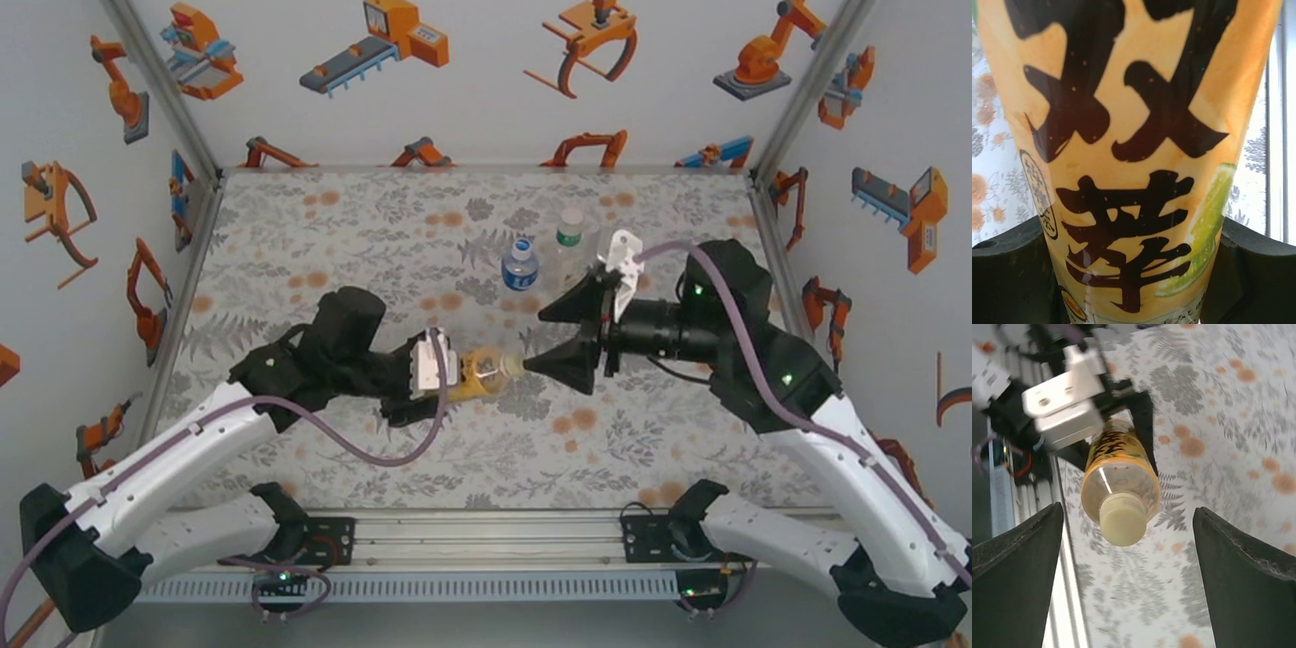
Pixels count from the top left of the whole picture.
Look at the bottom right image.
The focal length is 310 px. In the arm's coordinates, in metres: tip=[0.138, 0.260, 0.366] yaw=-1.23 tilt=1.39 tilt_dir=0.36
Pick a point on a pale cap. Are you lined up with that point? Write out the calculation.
Pale cap: pixel (1122, 519)
Where the gripper would land, going straight down: (1152, 605)
Error right in the image ≈ -0.008 m
Error up in the image ≈ 0.013 m
Image right, in the arm's axes = (cos(yaw), sin(yaw)) = (cos(-1.23), sin(-1.23)) = (0.334, -0.942)
Image up, in the arm's axes = (-sin(yaw), cos(yaw)) = (0.942, 0.334)
Move = error right × image right + error up × image up = -0.008 × (0.334, -0.942) + 0.013 × (0.942, 0.334) = (0.010, 0.012) m
Goal = tip + move = (0.138, 0.260) + (0.010, 0.012) = (0.148, 0.272) m
Distance to move = √(0.010² + 0.012²) = 0.016 m
Lined up (within 0.02 m)? 0.016 < 0.02, so yes
